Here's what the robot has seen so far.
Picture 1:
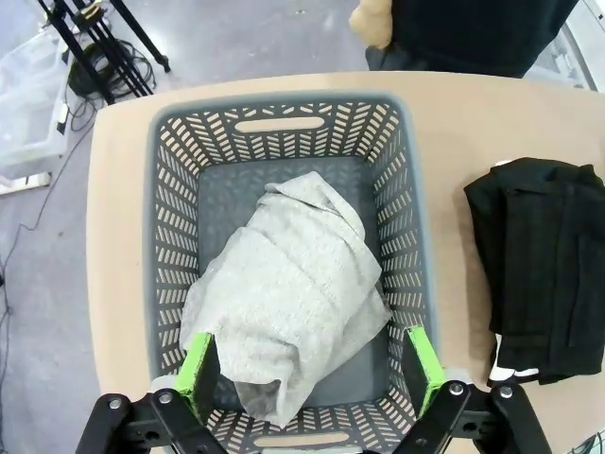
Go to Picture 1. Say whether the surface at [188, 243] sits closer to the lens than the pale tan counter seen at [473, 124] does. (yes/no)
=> yes
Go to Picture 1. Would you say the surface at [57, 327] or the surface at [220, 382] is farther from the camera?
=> the surface at [57, 327]
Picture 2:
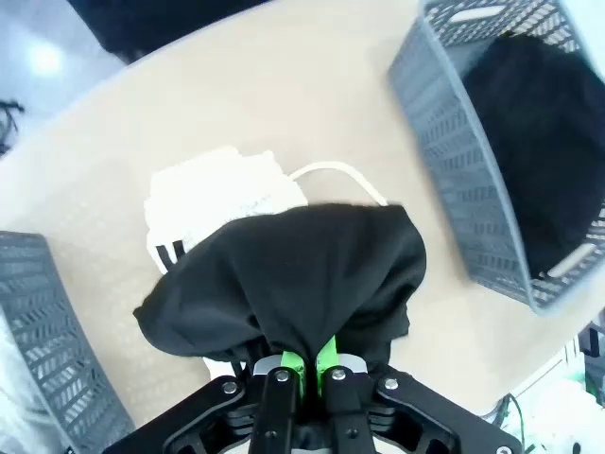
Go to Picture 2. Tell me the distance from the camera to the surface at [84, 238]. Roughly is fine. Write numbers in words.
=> thirteen inches
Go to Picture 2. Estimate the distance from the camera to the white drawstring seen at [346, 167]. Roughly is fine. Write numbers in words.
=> fourteen inches
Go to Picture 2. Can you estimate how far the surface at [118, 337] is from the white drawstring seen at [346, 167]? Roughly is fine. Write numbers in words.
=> thirteen inches
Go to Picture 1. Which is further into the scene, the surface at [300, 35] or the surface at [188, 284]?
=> the surface at [300, 35]
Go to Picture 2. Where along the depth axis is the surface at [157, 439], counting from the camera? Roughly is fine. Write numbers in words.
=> three inches
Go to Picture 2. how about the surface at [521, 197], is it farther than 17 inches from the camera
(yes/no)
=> no
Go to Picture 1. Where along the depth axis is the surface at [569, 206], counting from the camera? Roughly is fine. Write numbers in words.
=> eleven inches
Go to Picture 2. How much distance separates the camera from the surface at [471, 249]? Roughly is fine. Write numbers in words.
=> thirteen inches
